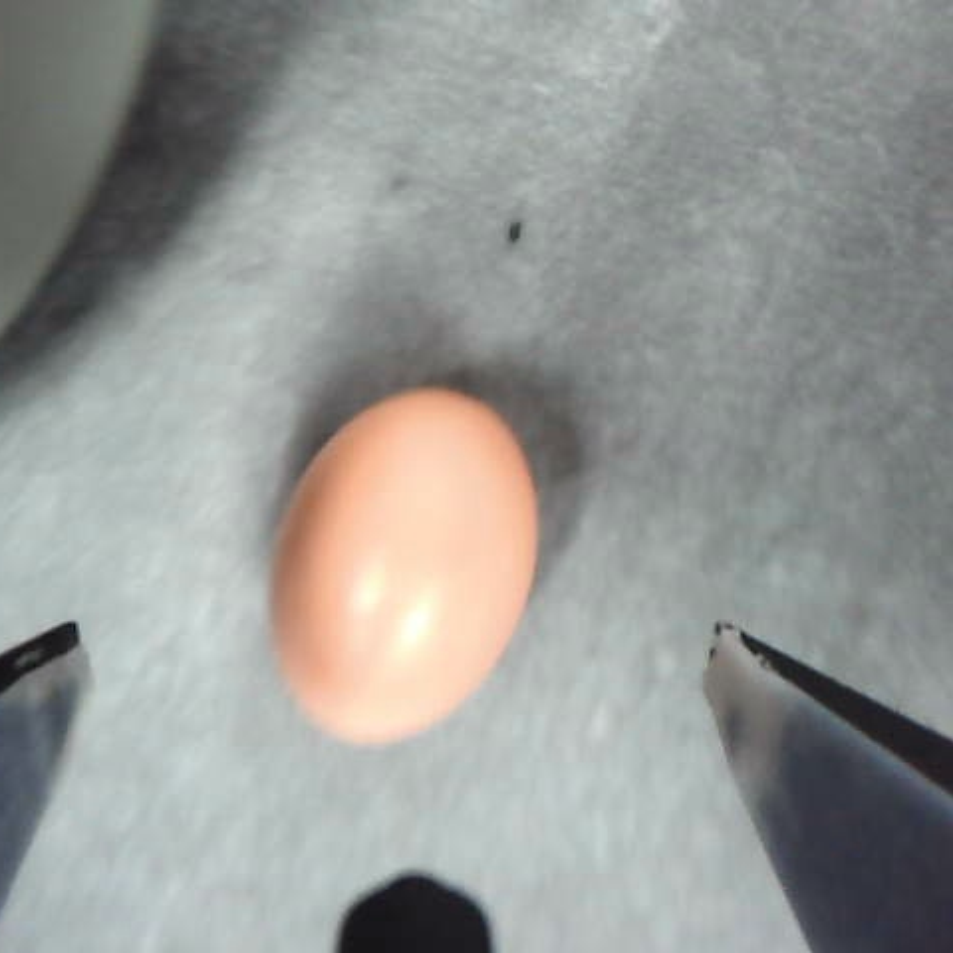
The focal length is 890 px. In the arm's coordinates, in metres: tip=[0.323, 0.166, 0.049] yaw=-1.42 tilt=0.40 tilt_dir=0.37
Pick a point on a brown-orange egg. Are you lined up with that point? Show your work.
Brown-orange egg: at (406, 562)
Where the gripper would land: (403, 639)
Gap right in the picture ≈ 0.000 m
Gap up in the picture ≈ 0.012 m
Picture right, in the arm's axes = (cos(yaw), sin(yaw)) = (cos(-1.42), sin(-1.42)) = (0.150, -0.989)
Picture up, in the arm's axes = (-sin(yaw), cos(yaw)) = (0.989, 0.150)
Move = gap right × picture right + gap up × picture up = 0.000 × (0.150, -0.989) + 0.012 × (0.989, 0.150) = (0.012, 0.002) m
Target = tip + move = (0.323, 0.166) + (0.012, 0.002) = (0.335, 0.168) m
Distance to move = √(0.012² + 0.002²) = 0.012 m
Lined up (within 0.02 m)? 0.012 < 0.02, so yes
